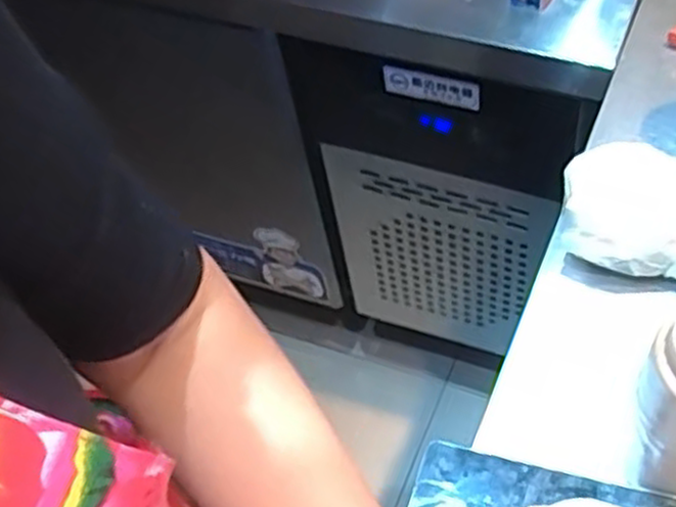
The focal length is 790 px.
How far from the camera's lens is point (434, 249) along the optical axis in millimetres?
1102

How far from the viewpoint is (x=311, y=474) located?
367 millimetres

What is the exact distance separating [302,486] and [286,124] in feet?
2.352

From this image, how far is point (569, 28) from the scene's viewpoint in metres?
0.758

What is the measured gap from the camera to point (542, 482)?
473mm

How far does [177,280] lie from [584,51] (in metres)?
0.535

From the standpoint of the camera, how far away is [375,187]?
1.037 m

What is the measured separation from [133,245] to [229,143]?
2.654ft

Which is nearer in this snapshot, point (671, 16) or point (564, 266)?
point (564, 266)

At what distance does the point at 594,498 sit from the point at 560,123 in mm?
445

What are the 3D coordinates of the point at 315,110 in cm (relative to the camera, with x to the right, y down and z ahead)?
(-2.5, -17.3, 96.8)

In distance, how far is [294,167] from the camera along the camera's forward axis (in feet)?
3.618

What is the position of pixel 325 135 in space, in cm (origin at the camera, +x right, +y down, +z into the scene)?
(-1.3, -14.8, 99.8)

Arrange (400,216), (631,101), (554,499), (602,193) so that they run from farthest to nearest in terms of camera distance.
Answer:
(400,216) > (631,101) > (602,193) > (554,499)

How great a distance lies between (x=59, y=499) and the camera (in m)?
0.213

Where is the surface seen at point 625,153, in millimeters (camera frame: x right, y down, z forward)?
(216, -76, 572)

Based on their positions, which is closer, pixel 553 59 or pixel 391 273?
pixel 553 59

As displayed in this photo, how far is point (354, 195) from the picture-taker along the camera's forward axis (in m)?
1.079

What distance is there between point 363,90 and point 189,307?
57.5 cm

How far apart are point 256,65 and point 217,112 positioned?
143 millimetres

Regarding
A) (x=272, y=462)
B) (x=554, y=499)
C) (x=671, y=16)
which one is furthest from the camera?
(x=671, y=16)

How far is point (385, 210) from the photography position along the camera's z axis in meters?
1.072

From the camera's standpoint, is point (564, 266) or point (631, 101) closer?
point (564, 266)
